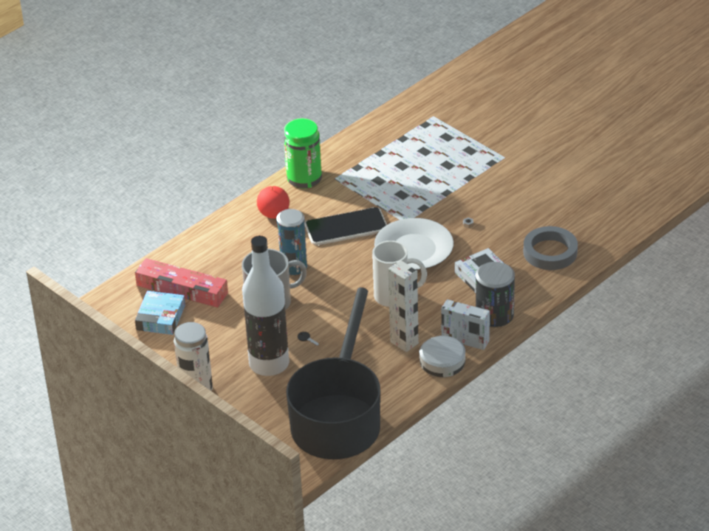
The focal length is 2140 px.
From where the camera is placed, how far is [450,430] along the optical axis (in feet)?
15.64

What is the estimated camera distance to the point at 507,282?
13.210 feet

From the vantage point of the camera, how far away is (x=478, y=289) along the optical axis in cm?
405.0

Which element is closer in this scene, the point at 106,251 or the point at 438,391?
the point at 438,391

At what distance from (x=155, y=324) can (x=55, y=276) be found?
116.6 cm

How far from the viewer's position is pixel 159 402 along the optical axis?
12.892ft

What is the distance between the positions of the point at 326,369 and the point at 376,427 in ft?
0.49

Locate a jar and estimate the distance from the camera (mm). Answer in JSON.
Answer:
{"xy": [303, 153], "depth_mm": 4365}

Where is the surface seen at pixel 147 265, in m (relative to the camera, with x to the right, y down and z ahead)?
(-0.408, -0.001, 4.210)

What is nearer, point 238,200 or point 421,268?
point 421,268

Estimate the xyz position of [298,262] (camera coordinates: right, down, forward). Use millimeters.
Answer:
(-109, -5, 4131)

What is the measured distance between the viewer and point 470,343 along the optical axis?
4.05 metres

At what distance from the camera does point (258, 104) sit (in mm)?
5710

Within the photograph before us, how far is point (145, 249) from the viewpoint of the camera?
527.2 centimetres

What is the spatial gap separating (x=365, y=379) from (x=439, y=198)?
2.024 ft

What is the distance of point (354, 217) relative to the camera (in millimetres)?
4342

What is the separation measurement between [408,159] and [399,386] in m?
0.68

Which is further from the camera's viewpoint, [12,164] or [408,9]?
[408,9]
